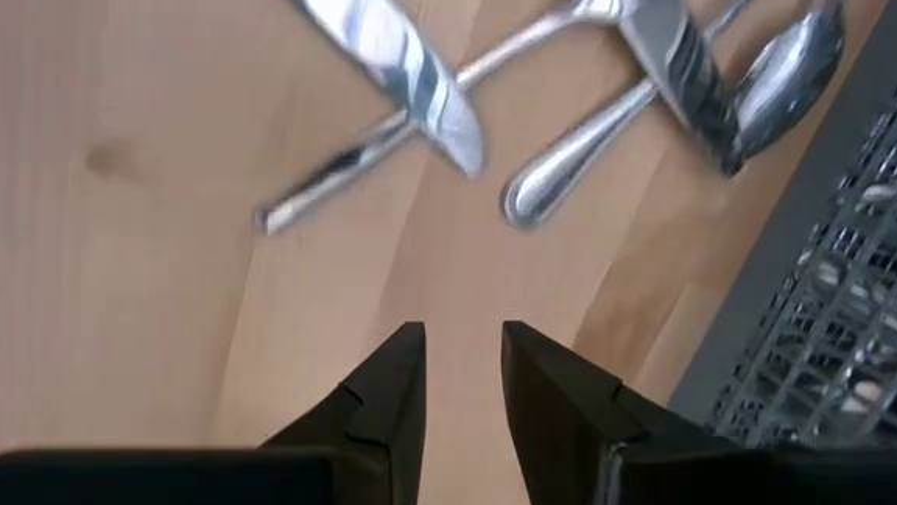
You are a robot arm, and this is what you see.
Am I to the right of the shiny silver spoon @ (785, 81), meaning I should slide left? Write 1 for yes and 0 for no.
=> 0
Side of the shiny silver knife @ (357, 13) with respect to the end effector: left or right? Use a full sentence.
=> Relative to the gripper, the shiny silver knife @ (357, 13) is on the left.
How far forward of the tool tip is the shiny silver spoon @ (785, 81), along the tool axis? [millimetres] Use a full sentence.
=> Along where the gripper points, the separation between its tips and the shiny silver spoon @ (785, 81) is 103 millimetres.
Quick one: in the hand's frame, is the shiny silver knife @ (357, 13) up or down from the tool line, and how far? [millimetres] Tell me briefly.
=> The gripper should go 72 millimetres up.
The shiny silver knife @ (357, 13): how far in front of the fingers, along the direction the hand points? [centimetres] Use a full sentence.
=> Along the tool axis, the shiny silver knife @ (357, 13) sits beyond the tool tip by 5.7 centimetres.
